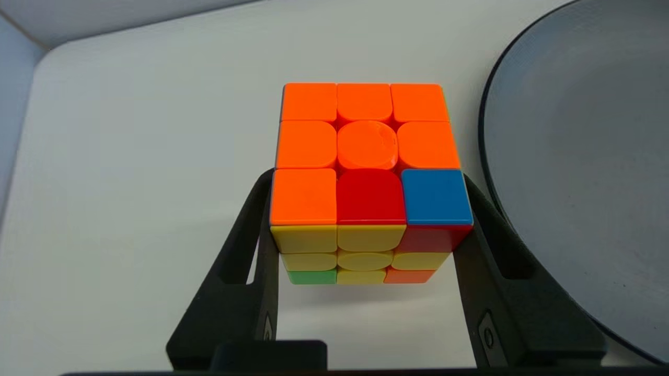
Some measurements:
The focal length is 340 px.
Is the spot at pixel (11, 260) at a shallower depth than the spot at pixel (398, 188)? Return a boolean.
False

How far away from the viewer does the spot at pixel (580, 22) sit in meters?
0.218 m.

In this image, is the spot at pixel (609, 260) over 0.4 m away from the camera? Return a boolean.
False

